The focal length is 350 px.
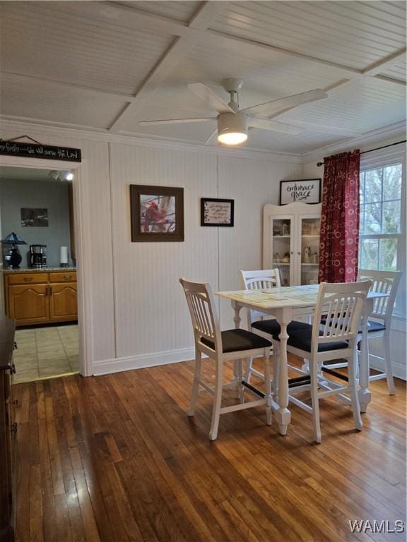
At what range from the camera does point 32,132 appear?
3090mm

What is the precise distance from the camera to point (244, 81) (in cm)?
231

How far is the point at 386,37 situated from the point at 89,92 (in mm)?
1837

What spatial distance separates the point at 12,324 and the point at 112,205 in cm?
171

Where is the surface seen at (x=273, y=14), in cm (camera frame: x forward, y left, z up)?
(162, -32, 118)

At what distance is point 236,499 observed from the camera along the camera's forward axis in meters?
1.76

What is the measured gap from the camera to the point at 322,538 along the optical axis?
4.98 feet

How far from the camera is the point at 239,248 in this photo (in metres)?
4.18

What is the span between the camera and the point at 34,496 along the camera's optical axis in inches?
71.2

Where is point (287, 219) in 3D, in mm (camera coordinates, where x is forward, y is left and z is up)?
(4156, -996, 613)

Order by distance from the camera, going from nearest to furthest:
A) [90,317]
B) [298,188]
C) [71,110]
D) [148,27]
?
[148,27], [71,110], [90,317], [298,188]

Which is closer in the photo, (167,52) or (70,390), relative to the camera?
(167,52)

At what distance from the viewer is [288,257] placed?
4.23 metres

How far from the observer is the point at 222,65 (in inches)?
82.2

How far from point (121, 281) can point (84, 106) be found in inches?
63.3

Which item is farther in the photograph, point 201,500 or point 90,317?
point 90,317

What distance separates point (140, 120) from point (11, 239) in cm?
359

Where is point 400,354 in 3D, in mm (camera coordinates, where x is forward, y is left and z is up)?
(3312, -1856, -787)

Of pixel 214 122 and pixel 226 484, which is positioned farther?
pixel 214 122

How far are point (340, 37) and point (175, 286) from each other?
2630 mm

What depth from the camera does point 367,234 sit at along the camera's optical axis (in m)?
3.66

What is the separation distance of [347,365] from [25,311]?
179 inches

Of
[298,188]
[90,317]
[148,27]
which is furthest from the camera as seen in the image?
[298,188]
